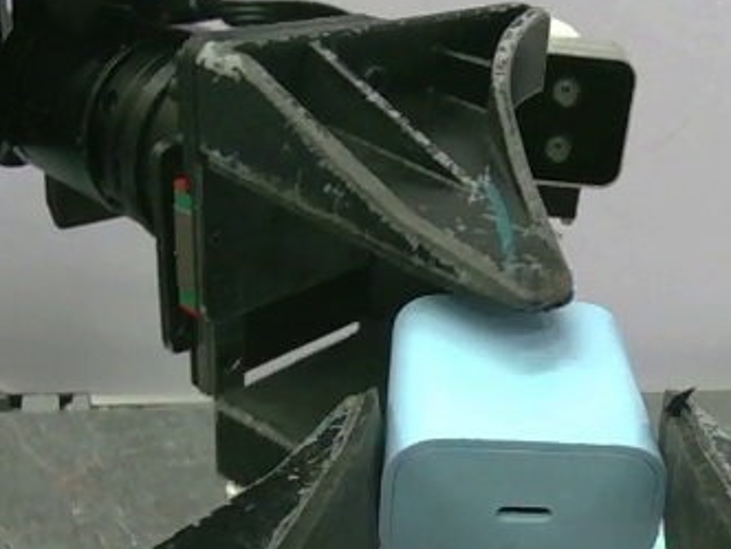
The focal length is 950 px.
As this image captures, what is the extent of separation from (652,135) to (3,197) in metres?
0.461

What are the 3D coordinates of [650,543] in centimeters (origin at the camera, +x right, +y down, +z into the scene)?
(4.2, 3.9, 13.4)

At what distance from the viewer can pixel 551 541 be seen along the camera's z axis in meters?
0.135

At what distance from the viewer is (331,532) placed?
0.098 m

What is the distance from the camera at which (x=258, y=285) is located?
0.211 metres

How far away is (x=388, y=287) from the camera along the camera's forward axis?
0.236 meters

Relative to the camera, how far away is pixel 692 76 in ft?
2.339

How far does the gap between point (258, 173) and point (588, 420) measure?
8.0 centimetres

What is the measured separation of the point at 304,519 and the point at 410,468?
39 millimetres

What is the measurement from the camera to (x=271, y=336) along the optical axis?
0.735ft

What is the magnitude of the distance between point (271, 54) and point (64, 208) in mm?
149

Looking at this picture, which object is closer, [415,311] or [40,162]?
[415,311]

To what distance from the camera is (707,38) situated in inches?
27.60

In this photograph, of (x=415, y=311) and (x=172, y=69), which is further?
(x=172, y=69)

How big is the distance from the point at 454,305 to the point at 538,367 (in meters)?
0.023

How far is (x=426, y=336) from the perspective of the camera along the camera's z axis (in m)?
0.154

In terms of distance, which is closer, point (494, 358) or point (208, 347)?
point (494, 358)

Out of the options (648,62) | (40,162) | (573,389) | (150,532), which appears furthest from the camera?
(648,62)

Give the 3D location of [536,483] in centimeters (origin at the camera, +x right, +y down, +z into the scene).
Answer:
(2.4, 3.0, 13.2)

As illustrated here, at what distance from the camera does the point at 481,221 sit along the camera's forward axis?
0.546ft

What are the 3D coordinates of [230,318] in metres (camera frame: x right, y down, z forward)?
(-0.028, 0.010, 0.212)

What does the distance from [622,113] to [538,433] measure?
0.178m

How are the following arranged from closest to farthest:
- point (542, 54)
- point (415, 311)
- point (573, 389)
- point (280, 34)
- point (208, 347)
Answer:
point (573, 389)
point (415, 311)
point (280, 34)
point (208, 347)
point (542, 54)
